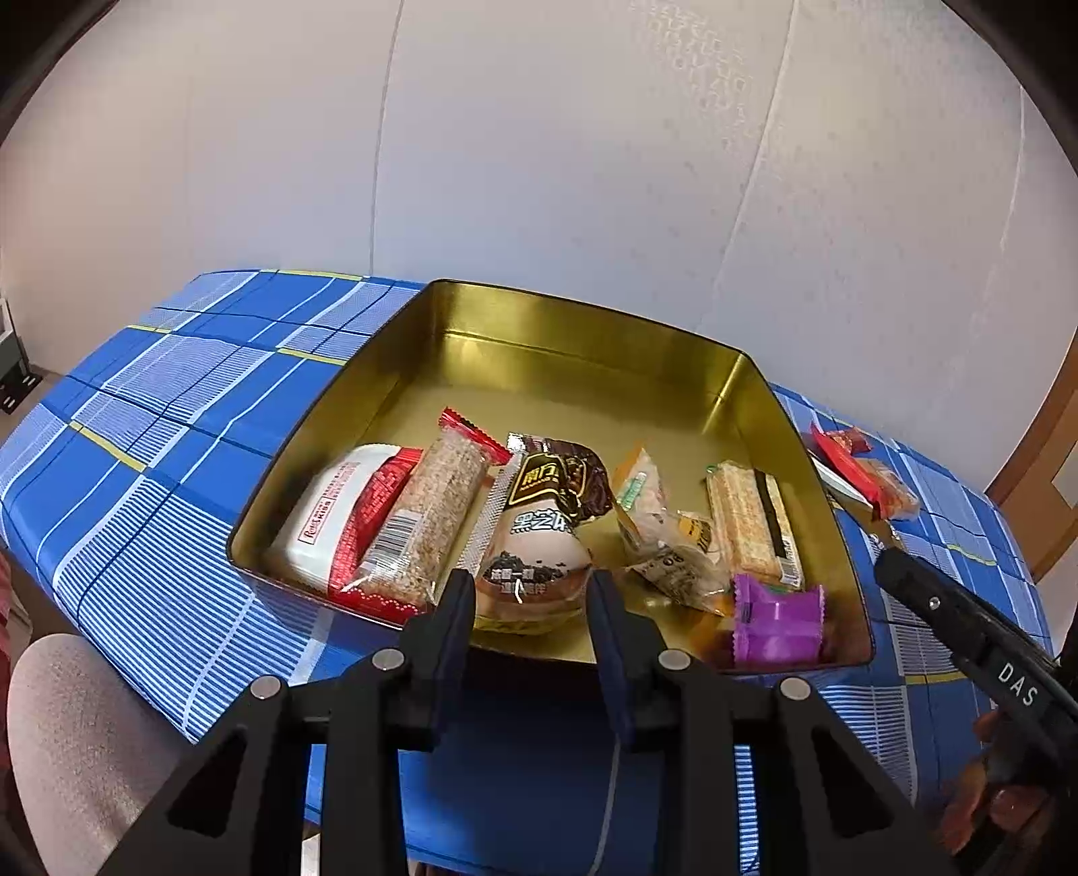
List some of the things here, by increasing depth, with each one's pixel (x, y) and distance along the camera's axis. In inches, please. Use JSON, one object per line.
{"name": "clear plastic snack packet", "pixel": [403, 564], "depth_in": 5.9}
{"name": "purple wrapped candy", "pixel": [772, 627], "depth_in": 6.0}
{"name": "red white snack packet", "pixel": [320, 546], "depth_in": 6.1}
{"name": "brown packaged snack", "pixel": [533, 569], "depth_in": 6.2}
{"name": "clear plastic snack packet", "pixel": [678, 553], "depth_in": 6.9}
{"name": "brown packaged snack", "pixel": [753, 528], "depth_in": 8.3}
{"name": "red snack wrapper", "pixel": [827, 448], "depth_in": 11.8}
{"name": "gold metal tray", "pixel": [611, 383], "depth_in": 13.0}

